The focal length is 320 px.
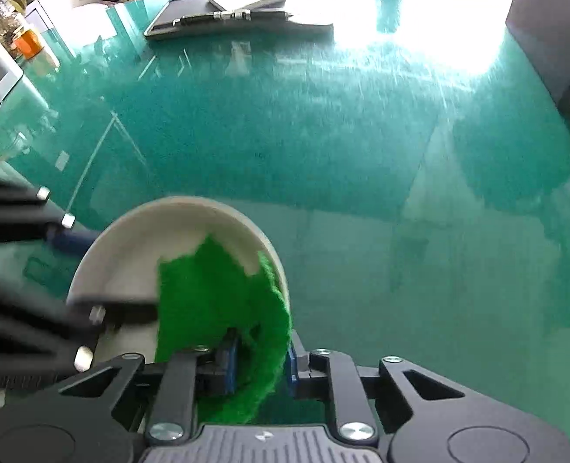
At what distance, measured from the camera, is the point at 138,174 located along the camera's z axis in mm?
235

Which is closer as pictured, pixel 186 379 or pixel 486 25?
pixel 186 379

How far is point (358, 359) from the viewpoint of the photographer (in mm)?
169

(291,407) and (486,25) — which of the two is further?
(486,25)

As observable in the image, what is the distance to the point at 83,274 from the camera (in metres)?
0.148

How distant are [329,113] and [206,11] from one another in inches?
9.11

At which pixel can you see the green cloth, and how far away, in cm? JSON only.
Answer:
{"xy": [217, 292], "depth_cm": 12.6}

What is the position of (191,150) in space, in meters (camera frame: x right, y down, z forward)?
(-0.071, -0.064, 0.240)

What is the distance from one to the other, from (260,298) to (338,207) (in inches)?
4.43

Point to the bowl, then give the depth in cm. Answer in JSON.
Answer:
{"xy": [133, 252], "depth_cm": 15.3}

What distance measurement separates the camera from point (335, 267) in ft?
0.633

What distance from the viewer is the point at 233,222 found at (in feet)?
0.429

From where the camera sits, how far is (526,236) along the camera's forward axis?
192mm

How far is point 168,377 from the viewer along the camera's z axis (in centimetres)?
7.3

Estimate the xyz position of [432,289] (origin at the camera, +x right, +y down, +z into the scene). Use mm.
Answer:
(91, 34, 183)

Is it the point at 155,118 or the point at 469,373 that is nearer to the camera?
the point at 469,373

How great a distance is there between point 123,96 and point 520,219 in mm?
374

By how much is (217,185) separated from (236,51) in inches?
6.65

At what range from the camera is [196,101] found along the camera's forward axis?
0.868 feet
